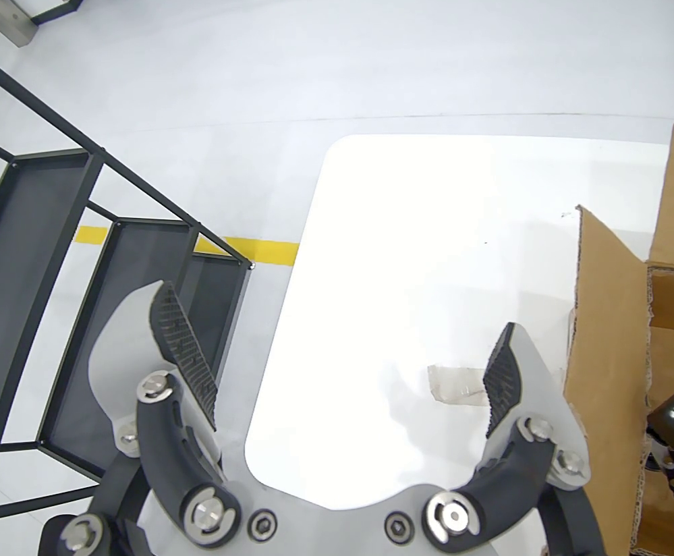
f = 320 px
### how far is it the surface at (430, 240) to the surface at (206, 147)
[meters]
approximately 1.475 m

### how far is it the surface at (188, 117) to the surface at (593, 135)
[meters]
approximately 1.806 m

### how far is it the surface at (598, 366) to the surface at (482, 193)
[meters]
approximately 0.356 m

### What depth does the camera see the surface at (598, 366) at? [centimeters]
approximately 20.3 cm

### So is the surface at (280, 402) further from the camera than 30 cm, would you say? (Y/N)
Y

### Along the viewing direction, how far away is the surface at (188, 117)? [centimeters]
approximately 171.2 cm

